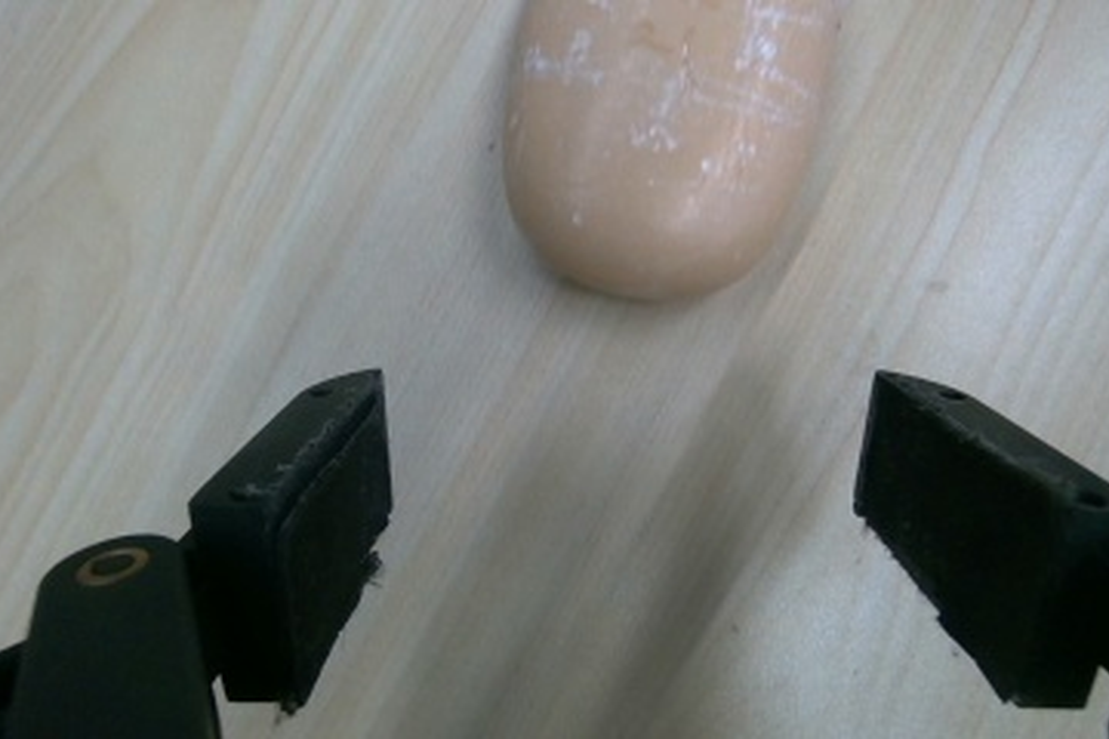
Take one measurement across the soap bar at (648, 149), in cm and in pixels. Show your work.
Actual size ≈ 5.4 cm
Endpoints: (503, 149), (808, 149)
Size in the image = 808 − 503 = 305 px
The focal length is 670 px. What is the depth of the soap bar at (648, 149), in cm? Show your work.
Distance from the camera = focal length × actual size / size in the image = 670 × 5.4 / 305 = 11.9 cm
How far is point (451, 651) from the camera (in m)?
0.13
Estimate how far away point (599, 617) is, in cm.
13.2
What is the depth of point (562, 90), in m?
0.12
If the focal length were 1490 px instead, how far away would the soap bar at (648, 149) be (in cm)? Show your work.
Distance from the camera = focal length × actual size / size in the image = 1490 × 5.4 / 305 = 26.4 cm
